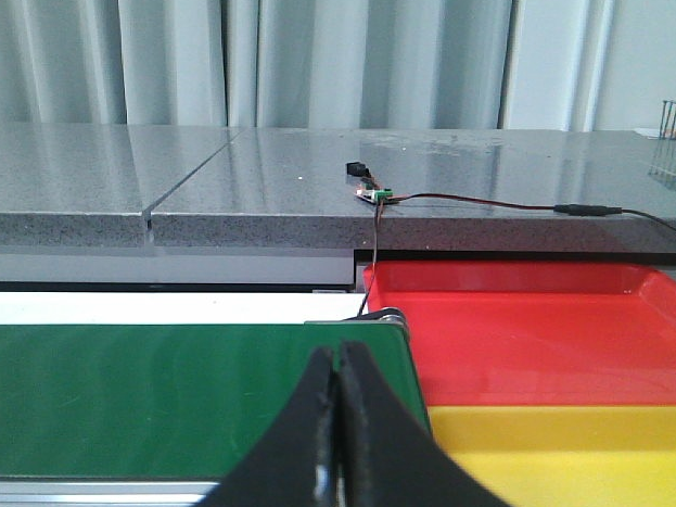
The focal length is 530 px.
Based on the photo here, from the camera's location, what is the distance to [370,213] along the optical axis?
57.7 centimetres

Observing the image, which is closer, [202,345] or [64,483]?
[64,483]

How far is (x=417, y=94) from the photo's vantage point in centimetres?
118.5

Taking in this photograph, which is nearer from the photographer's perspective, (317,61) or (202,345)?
(202,345)

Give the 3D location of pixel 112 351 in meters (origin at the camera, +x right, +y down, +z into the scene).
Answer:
(-0.155, 0.067, 0.369)

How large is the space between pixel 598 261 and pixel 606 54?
0.73 meters

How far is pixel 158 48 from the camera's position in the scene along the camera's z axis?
1.14 m

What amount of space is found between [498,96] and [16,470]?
115.8 centimetres

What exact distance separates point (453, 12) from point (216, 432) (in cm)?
108.2

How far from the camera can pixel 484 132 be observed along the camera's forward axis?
3.714ft

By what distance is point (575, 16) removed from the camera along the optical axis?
110.8 centimetres

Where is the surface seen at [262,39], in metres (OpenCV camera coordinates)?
(-0.158, -0.445, 1.106)

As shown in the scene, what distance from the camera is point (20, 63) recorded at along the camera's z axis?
1.18 m

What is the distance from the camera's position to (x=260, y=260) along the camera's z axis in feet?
1.98

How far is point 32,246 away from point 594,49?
1110mm

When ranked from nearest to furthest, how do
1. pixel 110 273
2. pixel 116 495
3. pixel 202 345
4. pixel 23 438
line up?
pixel 116 495 → pixel 23 438 → pixel 202 345 → pixel 110 273

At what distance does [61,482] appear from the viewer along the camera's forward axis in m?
0.26
